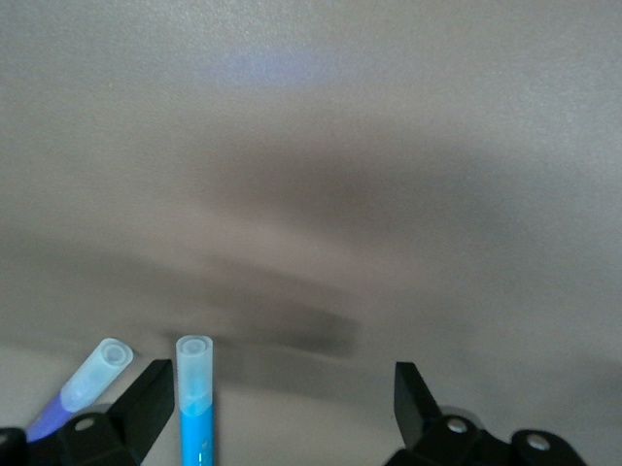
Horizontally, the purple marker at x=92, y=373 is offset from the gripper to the left.
